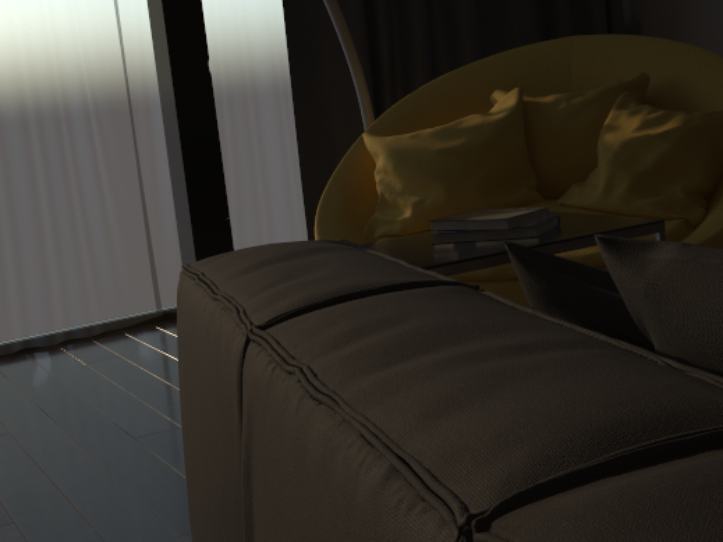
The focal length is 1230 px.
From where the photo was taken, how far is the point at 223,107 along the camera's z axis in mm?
5480

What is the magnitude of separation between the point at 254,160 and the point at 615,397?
16.0 feet

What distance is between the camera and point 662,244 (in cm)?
101

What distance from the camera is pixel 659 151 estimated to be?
142 inches

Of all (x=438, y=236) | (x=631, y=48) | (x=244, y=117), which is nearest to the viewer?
(x=438, y=236)

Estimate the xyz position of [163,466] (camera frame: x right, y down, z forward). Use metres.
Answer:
(-0.49, 0.49, 3.28)

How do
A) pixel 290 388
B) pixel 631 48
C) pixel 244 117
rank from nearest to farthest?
pixel 290 388 → pixel 631 48 → pixel 244 117

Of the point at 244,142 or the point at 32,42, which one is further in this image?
the point at 244,142

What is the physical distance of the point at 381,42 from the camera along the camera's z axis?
5.46 meters

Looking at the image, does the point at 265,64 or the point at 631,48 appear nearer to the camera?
the point at 631,48

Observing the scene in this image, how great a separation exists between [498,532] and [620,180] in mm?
3079

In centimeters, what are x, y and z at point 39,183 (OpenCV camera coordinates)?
(-127, -36, 514)

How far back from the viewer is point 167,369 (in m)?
4.47

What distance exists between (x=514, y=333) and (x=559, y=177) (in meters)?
2.95

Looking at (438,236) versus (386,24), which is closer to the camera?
(438,236)

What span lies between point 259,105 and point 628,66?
2.02m

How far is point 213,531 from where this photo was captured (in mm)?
1563

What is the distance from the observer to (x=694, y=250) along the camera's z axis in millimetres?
968

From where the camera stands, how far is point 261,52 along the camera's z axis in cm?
557

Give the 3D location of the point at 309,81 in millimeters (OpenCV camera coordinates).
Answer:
(-221, -817, 5320)

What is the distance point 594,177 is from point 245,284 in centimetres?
234

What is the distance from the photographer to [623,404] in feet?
2.52

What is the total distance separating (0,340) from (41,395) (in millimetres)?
853
